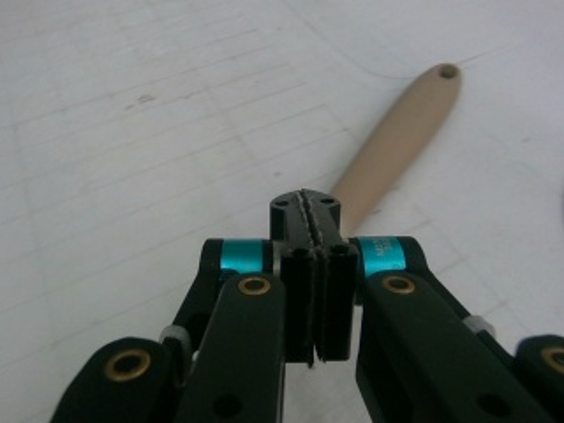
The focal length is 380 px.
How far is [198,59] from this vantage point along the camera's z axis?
8.42 inches

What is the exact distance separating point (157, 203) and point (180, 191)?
1.1 cm

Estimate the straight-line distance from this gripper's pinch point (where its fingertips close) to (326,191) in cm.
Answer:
5.5

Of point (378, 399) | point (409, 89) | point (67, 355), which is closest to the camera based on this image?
point (378, 399)

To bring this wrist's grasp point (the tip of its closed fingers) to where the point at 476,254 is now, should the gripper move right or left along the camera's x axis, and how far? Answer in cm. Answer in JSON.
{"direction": "right", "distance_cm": 7.1}

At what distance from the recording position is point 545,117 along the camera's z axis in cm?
19.4

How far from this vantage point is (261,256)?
0.078m

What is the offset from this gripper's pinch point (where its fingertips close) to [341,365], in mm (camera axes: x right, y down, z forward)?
(15, 41, 7)

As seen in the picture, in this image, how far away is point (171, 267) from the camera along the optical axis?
0.141 meters

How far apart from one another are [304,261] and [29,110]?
18.5 centimetres

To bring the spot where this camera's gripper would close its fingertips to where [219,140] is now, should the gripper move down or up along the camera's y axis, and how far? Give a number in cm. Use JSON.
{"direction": "up", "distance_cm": 4.0}

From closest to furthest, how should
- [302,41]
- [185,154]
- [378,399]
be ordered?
[378,399] < [185,154] < [302,41]

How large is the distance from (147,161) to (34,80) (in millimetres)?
94

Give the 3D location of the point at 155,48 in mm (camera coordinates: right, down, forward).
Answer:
(-74, -95, 219)

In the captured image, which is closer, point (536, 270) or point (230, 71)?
point (536, 270)

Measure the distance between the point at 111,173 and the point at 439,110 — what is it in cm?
15.6

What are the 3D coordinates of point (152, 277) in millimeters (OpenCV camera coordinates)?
(-48, 24, 138)

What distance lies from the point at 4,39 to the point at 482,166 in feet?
0.897

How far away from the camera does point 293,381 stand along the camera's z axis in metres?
0.120

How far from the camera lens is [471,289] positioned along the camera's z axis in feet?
0.462

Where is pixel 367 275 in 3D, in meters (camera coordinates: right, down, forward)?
(0.016, 0.012, 0.075)

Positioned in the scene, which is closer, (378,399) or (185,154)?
(378,399)

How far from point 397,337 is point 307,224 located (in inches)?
1.29

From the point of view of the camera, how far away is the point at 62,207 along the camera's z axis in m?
0.154

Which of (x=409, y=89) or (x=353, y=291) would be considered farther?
(x=409, y=89)

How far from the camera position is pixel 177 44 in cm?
22.2

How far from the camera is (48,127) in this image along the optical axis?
7.08 inches
